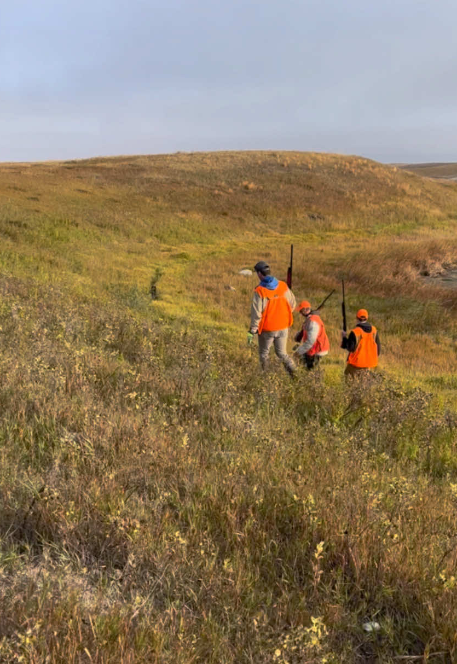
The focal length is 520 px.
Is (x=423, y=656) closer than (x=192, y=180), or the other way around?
(x=423, y=656)

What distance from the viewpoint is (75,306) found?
42.2ft

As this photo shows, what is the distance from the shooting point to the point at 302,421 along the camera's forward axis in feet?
22.1

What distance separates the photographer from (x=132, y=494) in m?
3.64

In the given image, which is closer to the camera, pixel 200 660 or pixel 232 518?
pixel 200 660

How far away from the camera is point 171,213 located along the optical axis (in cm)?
4114

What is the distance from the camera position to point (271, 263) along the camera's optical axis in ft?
90.8

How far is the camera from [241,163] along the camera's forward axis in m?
61.3

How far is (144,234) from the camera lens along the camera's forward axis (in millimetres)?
34411

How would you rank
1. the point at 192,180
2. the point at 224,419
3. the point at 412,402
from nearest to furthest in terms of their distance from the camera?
the point at 224,419 < the point at 412,402 < the point at 192,180

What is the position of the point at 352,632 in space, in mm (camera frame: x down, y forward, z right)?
(1601, 2674, 662)

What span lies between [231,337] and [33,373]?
7868mm

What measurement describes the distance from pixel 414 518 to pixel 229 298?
16.6 m

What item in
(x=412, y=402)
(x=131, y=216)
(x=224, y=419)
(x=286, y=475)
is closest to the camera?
(x=286, y=475)

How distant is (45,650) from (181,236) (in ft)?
116

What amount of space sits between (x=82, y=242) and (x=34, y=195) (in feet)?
42.4

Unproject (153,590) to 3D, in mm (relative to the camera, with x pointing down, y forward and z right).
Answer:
(1400, 2764, -405)

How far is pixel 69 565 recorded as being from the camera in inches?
106

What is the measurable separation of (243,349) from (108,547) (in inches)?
362

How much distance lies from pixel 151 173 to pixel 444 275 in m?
36.2

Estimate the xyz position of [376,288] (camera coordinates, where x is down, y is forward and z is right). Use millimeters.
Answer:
(-1898, 22530, 6471)

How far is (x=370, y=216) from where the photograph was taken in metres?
46.7

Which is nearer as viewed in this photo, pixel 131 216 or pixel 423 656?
pixel 423 656
